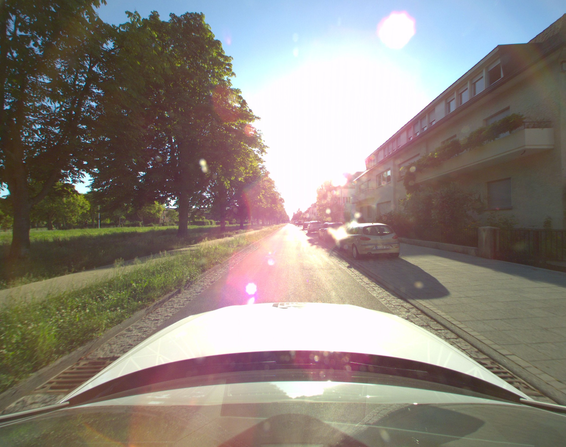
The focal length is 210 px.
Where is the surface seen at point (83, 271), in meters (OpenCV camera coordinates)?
(-5.90, 1.40, 6.14)

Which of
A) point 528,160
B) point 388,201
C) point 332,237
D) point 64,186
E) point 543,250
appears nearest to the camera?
point 543,250

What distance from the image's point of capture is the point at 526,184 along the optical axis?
8702 millimetres

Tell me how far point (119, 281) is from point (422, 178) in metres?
16.2

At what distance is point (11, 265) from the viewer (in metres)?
5.93

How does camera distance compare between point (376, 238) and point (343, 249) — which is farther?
point (343, 249)

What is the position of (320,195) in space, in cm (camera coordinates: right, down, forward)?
(624, -487, 3915)

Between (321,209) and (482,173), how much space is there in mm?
29964

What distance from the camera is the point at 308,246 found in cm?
1243

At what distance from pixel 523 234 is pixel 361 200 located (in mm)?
18404

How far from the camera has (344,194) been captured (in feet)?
132

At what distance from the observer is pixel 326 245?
13372 mm

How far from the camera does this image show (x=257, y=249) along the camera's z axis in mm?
11596

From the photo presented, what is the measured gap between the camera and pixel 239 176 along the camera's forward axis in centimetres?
1366

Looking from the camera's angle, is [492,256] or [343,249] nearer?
[492,256]

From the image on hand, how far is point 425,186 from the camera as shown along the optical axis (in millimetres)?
15014

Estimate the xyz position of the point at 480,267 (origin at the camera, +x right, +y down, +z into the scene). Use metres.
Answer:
(5.46, 1.27, 5.99)

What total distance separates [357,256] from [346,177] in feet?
124

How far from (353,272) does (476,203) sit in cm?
735

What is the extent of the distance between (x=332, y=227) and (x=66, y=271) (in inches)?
516

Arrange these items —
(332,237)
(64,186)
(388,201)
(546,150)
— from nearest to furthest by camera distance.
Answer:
(546,150)
(64,186)
(332,237)
(388,201)

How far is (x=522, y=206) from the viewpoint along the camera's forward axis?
8.90 metres

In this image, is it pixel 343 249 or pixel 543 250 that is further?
pixel 343 249
